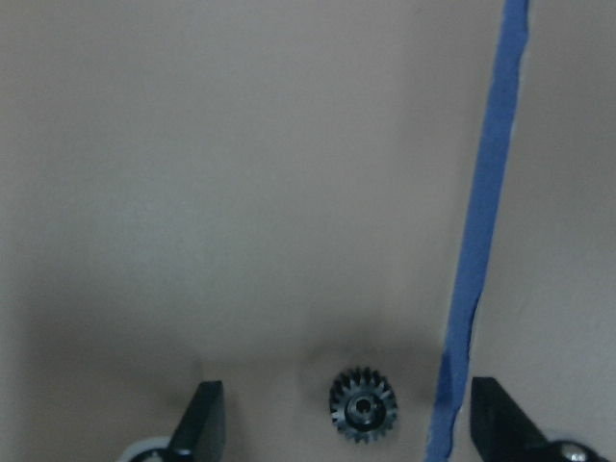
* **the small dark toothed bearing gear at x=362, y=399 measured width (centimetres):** 2.1
